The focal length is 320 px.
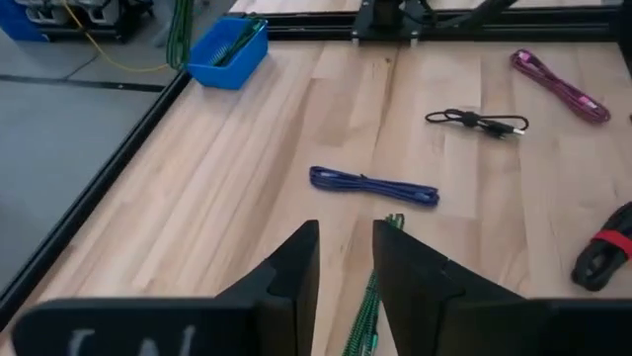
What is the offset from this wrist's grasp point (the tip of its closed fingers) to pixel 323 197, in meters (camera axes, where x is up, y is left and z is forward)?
(-0.002, 0.004, 0.309)

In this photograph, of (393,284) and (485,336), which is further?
(393,284)

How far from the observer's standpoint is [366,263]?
35.9 centimetres

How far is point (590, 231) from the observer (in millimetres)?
339

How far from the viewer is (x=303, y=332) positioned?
69mm

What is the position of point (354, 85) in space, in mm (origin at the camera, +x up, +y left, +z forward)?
(160, -59, 538)

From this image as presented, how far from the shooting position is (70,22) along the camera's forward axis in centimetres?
262.3

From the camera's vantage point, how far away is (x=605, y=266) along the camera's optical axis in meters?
0.30

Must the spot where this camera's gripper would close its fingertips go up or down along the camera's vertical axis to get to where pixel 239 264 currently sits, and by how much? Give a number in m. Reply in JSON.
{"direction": "down", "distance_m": 0.081}

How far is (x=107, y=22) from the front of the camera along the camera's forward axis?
8.192ft

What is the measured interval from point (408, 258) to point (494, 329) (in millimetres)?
32

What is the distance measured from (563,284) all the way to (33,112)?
3045mm

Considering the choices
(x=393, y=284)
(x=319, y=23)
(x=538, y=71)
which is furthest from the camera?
(x=319, y=23)

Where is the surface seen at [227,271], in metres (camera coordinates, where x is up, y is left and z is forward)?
(-0.108, 0.109, 0.381)

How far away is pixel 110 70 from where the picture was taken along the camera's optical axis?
2.41 m

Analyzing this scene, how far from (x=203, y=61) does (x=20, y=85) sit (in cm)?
290.1

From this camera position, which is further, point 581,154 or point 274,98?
point 274,98

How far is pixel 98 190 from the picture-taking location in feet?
1.58

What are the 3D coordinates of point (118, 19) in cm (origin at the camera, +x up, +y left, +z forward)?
(131.3, 162.5, 257.6)

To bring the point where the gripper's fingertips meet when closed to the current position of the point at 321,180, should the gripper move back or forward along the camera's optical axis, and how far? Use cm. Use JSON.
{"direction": "forward", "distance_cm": 31.3}

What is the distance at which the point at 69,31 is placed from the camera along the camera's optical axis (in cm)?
268.3

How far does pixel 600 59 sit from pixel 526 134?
0.668 feet

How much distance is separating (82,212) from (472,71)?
2.082 feet

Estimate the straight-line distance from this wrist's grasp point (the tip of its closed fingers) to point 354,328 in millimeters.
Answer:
240

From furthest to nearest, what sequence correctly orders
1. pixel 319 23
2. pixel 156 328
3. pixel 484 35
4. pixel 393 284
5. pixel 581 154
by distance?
pixel 319 23 > pixel 484 35 > pixel 581 154 > pixel 393 284 > pixel 156 328

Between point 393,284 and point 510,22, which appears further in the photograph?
point 510,22

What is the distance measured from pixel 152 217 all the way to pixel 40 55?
131.33 inches
